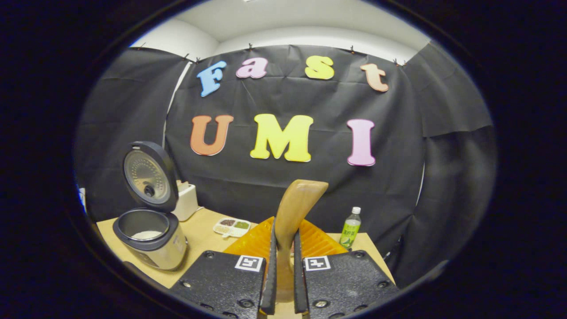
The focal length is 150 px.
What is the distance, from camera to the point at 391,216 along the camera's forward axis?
0.65 metres

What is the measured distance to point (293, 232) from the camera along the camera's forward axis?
99 millimetres

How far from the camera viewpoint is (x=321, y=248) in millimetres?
78

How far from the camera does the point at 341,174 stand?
74.8 cm

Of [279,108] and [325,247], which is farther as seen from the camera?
[279,108]

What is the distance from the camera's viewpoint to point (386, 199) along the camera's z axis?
0.67 m

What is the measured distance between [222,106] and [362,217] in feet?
3.98

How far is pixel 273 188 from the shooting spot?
81.7 centimetres

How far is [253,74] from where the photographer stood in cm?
77.9

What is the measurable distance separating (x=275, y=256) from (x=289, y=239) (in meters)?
0.03

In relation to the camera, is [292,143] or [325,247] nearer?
[325,247]

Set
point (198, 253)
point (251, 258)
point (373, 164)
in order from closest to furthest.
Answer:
point (251, 258) < point (198, 253) < point (373, 164)

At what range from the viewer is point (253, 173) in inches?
32.61

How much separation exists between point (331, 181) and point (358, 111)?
50.3 cm

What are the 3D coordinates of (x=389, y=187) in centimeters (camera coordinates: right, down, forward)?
(63.3, 16.4, 66.9)

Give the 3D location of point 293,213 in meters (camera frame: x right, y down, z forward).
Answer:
(0.006, 0.042, 0.097)

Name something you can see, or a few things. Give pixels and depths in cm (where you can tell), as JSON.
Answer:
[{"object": "cooker", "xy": [149, 239]}, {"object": "green bottle", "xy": [350, 227], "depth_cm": 43.6}, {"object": "wooden spoon", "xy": [297, 200], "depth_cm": 9.7}, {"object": "white box", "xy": [185, 201], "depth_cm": 56.9}]

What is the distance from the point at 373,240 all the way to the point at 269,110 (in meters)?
1.20
